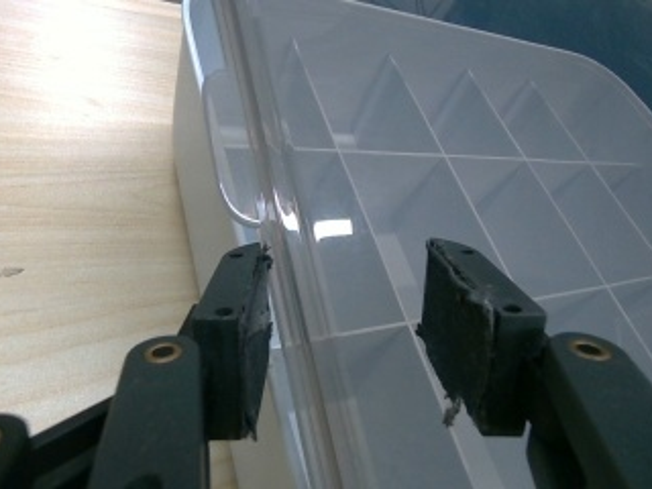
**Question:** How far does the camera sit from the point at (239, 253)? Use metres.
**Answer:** approx. 0.097 meters

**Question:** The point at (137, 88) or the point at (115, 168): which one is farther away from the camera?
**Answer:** the point at (137, 88)

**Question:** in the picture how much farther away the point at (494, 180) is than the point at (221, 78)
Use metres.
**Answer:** approx. 0.090 meters

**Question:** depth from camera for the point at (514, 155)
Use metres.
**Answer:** approx. 0.256 meters

